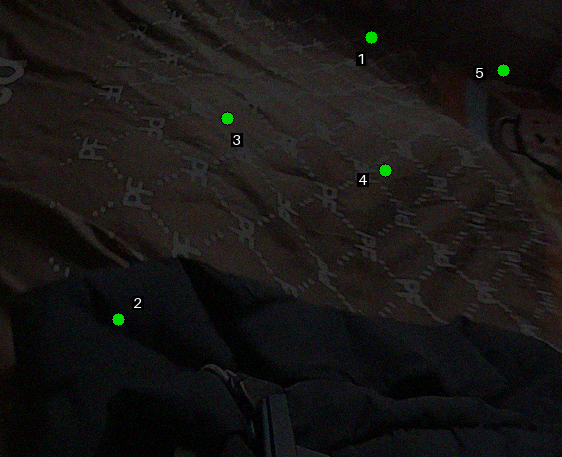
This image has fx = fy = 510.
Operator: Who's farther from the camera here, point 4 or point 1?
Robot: Point 1
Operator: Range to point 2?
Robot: Approximately 31.1 cm
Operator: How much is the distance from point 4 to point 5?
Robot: Approximately 86.9 cm
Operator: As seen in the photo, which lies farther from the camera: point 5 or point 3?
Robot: Point 5
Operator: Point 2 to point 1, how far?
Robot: Approximately 86.8 cm
